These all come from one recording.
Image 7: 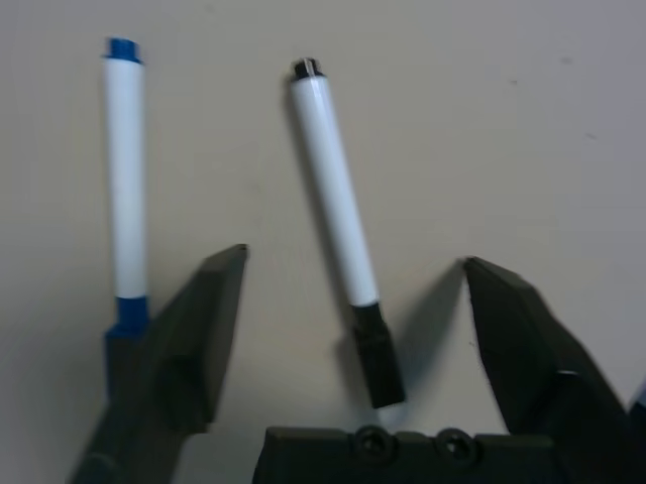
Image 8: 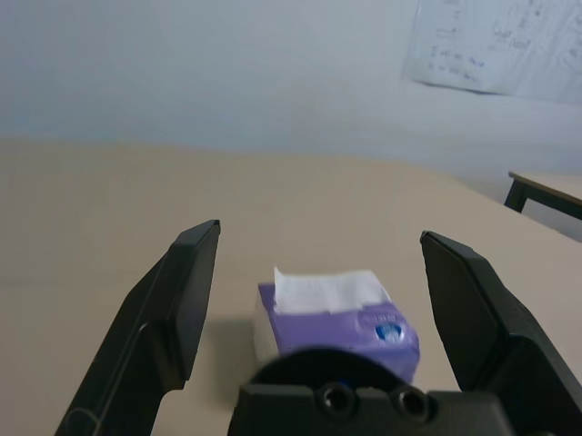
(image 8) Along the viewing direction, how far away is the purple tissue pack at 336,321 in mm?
around 276 millimetres
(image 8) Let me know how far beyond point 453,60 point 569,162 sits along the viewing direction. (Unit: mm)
around 262 millimetres
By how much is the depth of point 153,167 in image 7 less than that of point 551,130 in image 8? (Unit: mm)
1105 millimetres
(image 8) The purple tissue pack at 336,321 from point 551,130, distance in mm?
around 1352 millimetres
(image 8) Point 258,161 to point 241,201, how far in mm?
around 278 millimetres
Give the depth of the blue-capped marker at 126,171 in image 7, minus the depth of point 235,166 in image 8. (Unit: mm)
-705 millimetres
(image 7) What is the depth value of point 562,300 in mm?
around 139 millimetres
